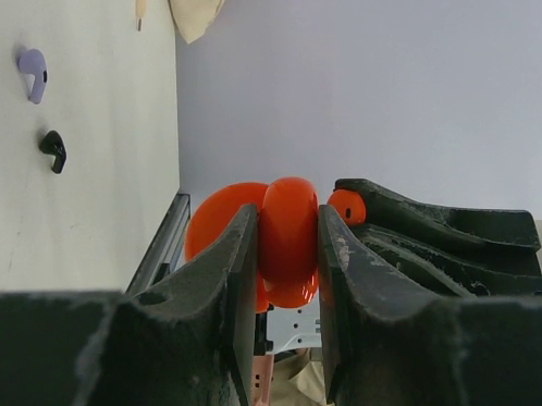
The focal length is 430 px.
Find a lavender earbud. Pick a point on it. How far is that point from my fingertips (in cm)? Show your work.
Where the fingertips would meet: pixel (287, 210), depth ≈ 14.9 cm
Lavender earbud: pixel (32, 63), depth ≈ 24.4 cm
Forward = object depth − fingertip depth = 24.4 − 14.9 = 9.5 cm
Right of the fingertips ≈ -15.0 cm
Down from the fingertips ≈ -7.3 cm
Total distance = √(forward² + right² + down²) = √(9.5² + (-15.0)² + (-7.3)²) = 19.2 cm
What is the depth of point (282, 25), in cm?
71.3
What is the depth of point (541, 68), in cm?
74.5
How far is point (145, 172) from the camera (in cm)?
51.9
